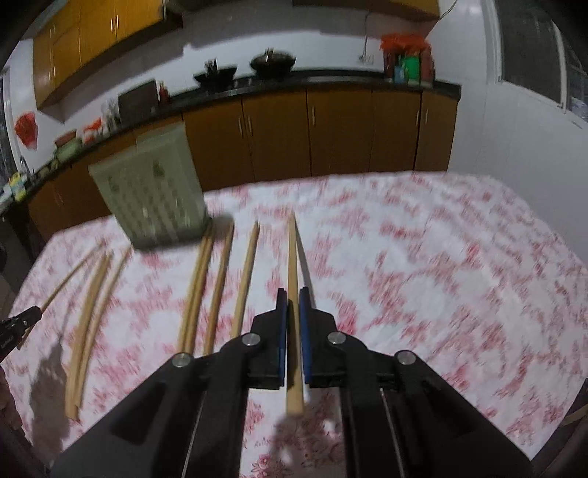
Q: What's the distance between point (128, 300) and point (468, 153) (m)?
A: Just about 1.963 m.
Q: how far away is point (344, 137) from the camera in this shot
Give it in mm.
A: Approximately 1335 mm.
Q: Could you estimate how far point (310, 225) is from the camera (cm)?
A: Point (310, 225) sits about 29.7 cm away.
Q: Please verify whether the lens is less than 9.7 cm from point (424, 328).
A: no
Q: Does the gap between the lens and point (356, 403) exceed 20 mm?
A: yes
